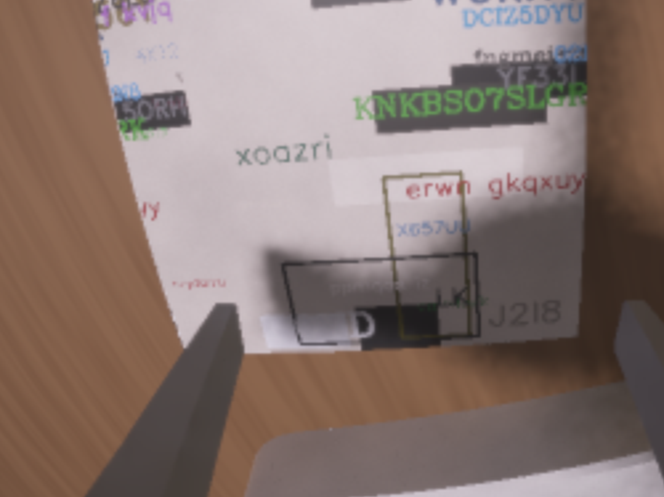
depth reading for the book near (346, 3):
15.2 centimeters
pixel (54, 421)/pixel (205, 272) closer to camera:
pixel (205, 272)
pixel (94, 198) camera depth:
21.7 centimeters
